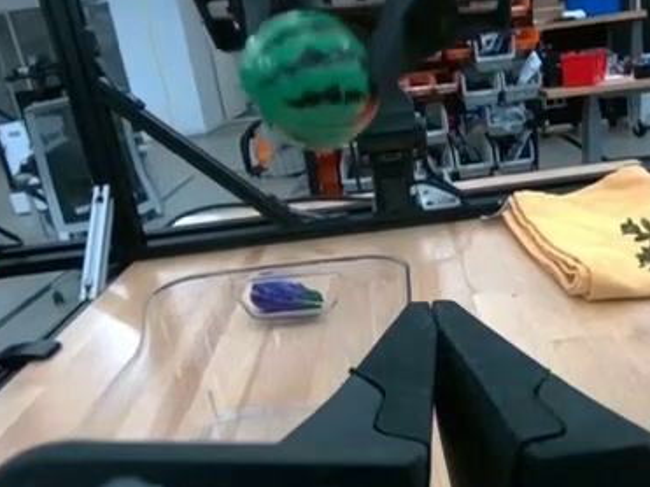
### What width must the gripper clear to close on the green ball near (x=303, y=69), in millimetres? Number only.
64

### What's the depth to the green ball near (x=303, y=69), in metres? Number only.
0.239

